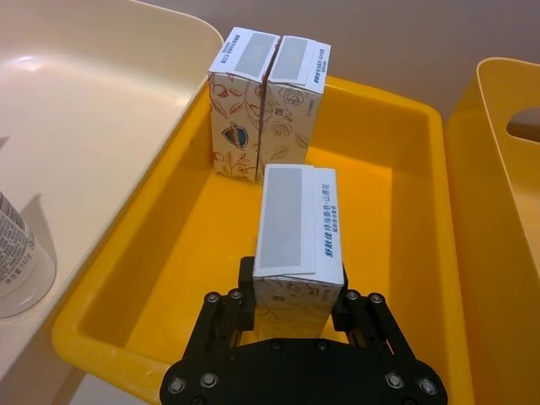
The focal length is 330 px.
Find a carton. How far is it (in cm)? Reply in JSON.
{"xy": [299, 270], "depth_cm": 13.7}
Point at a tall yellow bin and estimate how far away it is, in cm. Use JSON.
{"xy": [494, 164], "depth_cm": 17.2}
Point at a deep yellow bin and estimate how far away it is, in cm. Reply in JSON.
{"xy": [175, 246], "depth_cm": 23.7}
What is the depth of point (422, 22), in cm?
24.5
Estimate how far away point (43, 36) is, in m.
0.329
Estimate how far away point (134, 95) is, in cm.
33.0
